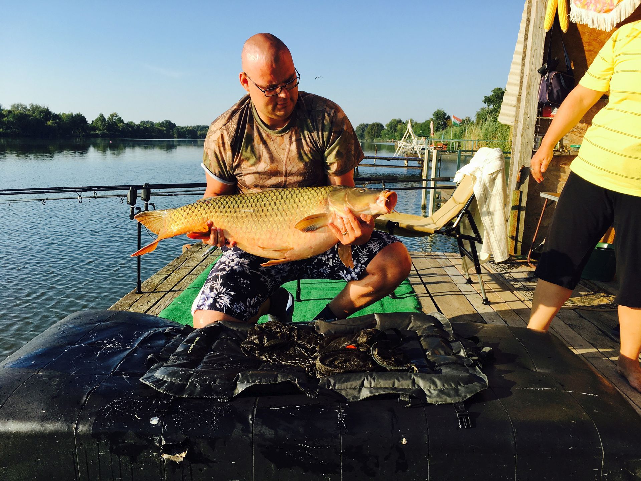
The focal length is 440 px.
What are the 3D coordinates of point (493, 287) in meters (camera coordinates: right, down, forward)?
(1.78, 0.48, 4.57)

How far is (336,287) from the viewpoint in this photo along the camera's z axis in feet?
15.1

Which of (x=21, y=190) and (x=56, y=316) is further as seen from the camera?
(x=56, y=316)

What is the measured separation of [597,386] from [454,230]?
2.93 metres

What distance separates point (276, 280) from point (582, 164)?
6.26ft

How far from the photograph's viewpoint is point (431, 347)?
2.03 metres

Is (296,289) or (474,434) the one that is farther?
(296,289)

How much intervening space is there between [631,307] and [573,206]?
2.04 ft

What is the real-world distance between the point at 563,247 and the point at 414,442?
1.63 m

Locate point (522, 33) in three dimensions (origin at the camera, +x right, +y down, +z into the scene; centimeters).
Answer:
(261, -266, 572)

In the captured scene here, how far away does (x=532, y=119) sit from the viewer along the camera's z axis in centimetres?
556

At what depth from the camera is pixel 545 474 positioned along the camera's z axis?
1495 millimetres

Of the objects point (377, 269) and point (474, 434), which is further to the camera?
point (377, 269)

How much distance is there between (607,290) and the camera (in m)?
4.35

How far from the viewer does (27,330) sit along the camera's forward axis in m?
6.75

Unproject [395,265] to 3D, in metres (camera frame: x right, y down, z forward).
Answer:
(0.47, 0.16, 2.82)

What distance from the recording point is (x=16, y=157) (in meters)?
42.2

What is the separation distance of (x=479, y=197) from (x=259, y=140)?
9.60 feet

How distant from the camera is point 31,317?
23.8ft

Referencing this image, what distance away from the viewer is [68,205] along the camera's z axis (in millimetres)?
18938

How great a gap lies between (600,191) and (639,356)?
1165 mm

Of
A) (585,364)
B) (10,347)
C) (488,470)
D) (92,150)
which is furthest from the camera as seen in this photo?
(92,150)

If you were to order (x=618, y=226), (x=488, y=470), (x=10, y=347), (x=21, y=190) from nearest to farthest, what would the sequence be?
1. (x=488, y=470)
2. (x=618, y=226)
3. (x=21, y=190)
4. (x=10, y=347)
